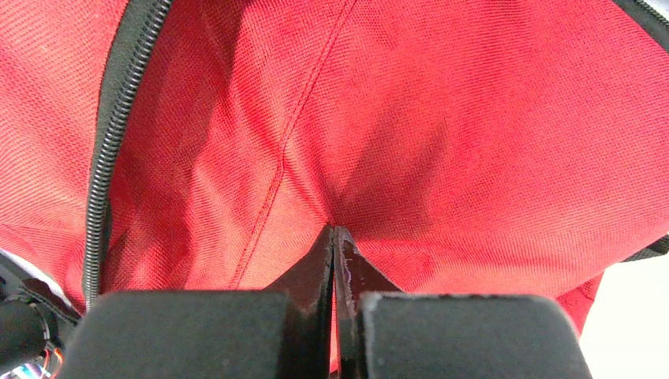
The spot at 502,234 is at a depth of 5.7 inches.
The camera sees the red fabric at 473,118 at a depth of 5.4 inches.
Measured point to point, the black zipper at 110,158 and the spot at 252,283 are 2.9 inches apart.
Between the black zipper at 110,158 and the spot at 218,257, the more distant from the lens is the spot at 218,257.
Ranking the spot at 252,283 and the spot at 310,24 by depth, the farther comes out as the spot at 252,283.
